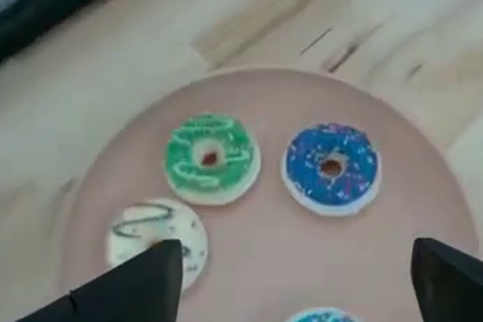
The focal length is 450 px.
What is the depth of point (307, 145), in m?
0.22
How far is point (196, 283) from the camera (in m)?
0.22
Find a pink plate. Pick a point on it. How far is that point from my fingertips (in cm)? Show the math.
Where the fingertips would meet: pixel (301, 262), depth ~ 11.0 cm
Pink plate: pixel (430, 214), depth ~ 21.4 cm
Forward = object depth - fingertip depth = 21.4 - 11.0 = 10.4 cm
Right of the fingertips ~ 7.2 cm
Down from the fingertips ~ -0.5 cm
Total distance = sqrt(forward**2 + right**2 + down**2) = sqrt(10.4**2 + 7.2**2 + (-0.5)**2) = 12.7 cm
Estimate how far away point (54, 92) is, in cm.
26.5
